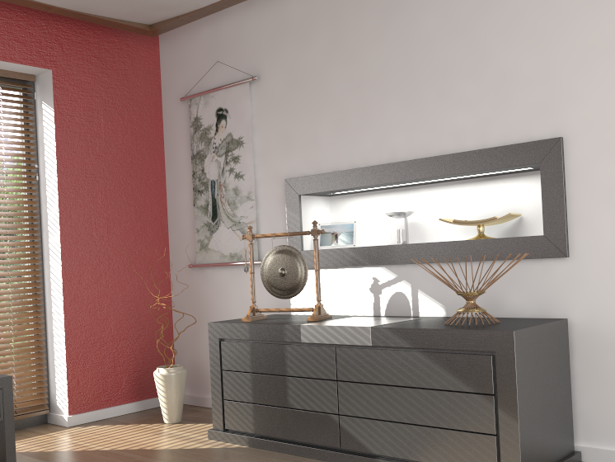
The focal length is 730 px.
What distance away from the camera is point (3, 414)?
341cm

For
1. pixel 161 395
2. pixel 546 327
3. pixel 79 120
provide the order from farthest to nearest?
1. pixel 79 120
2. pixel 161 395
3. pixel 546 327

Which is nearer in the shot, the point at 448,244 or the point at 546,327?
the point at 546,327

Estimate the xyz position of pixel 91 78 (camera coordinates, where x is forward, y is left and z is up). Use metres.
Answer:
(4.53, 1.33, 0.94)

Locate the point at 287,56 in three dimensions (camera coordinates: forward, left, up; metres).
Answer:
(4.18, 0.11, 0.99)

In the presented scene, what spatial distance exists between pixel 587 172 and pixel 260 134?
1.94m

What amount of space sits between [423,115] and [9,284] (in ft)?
8.35

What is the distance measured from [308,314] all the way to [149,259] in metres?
1.28

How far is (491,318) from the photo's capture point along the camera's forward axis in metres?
3.21

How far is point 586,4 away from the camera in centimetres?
307

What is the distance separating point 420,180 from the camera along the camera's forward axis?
143 inches

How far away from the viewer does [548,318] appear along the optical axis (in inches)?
121

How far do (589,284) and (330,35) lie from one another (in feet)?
6.19

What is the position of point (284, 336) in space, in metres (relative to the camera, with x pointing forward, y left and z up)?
(3.43, 0.11, -0.50)

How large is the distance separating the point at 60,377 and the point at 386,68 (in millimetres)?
2580

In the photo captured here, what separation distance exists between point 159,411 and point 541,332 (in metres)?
2.63

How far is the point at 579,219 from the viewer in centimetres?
308

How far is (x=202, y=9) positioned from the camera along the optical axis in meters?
4.21

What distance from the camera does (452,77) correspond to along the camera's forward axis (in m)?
3.48

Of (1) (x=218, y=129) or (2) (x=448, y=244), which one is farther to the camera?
(1) (x=218, y=129)

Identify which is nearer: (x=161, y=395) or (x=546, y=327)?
(x=546, y=327)

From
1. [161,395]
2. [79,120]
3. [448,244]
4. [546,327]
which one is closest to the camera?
[546,327]

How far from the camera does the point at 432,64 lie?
3.55 m
